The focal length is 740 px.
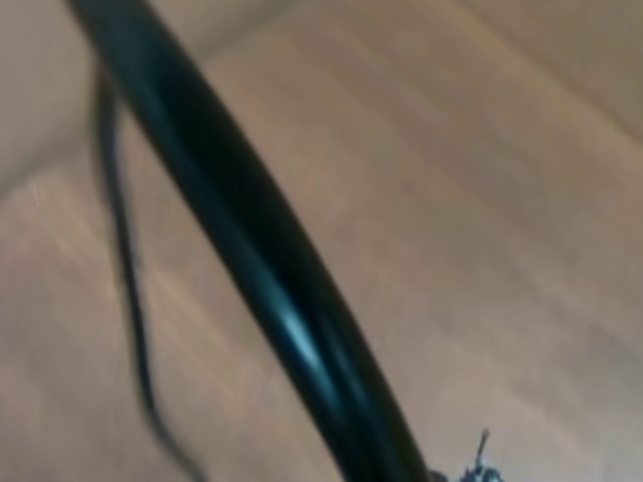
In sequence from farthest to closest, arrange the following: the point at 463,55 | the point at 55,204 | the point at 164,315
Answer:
the point at 463,55 > the point at 55,204 > the point at 164,315

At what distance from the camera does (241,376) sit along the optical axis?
0.54 m

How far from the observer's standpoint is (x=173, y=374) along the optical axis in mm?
546

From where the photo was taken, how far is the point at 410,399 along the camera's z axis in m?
0.53

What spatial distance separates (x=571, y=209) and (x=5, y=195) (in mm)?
443

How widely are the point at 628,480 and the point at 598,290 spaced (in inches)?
5.84

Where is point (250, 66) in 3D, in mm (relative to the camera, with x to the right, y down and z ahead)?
(-58, -151, 666)

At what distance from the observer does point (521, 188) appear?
603 mm

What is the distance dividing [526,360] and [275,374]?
18.4 cm

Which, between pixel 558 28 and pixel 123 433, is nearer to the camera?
pixel 123 433

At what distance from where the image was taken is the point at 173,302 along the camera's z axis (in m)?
0.57

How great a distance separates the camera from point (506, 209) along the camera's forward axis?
594 millimetres

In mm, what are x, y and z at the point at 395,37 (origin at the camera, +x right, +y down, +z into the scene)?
(70, -187, 680)

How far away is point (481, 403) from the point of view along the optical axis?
52.3 cm

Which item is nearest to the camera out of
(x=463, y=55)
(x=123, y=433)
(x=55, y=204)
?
(x=123, y=433)

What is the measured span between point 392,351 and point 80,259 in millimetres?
241

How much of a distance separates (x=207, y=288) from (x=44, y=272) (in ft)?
0.38

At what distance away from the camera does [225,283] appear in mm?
575

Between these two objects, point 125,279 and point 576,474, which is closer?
point 576,474

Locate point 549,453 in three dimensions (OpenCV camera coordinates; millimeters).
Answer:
(162, 153, 504)

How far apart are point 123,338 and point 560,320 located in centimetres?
32.2

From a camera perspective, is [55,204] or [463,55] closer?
[55,204]

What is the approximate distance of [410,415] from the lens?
0.52 metres
